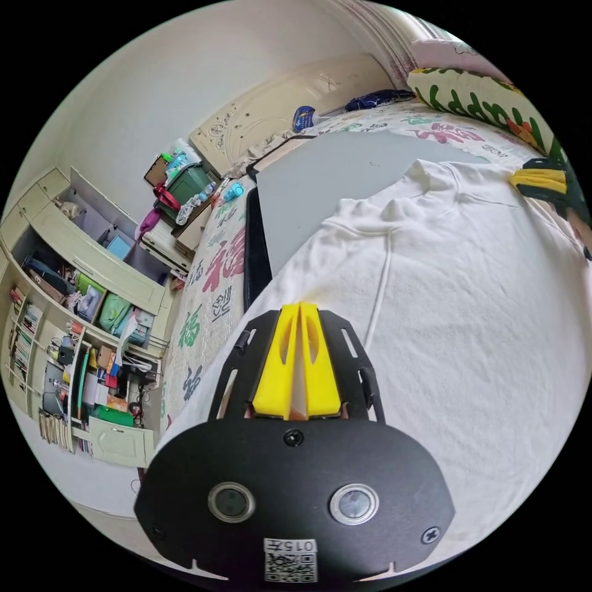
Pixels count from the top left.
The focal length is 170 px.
(1) Find the depth of the point at (237, 241). Give it in cm.
Solution: About 67.1 centimeters from the camera.
(2) the depth at the point at (293, 206) (cm)?
Solution: I'd estimate 52.1 centimeters.
(3) Is the point at (179, 266) more than 400 centimeters from where the picture was taken?
Solution: No.
(4) how far away is the point at (192, 340) from the point at (293, 206)
Give it in cm.
Solution: 56.7 centimeters or so.
(5) Checking: how far is the point at (410, 235) from the point at (237, 241) (cm)?
Solution: Roughly 62.9 centimeters.
(6) How far back from the point at (386, 351) is the point at (410, 235) along the optical axis (cm)?
Solution: The point at (410, 235) sits 5.2 centimeters further back.
(7) Quick one: depth of the point at (192, 340) (cm)?
Solution: About 52.5 centimeters.
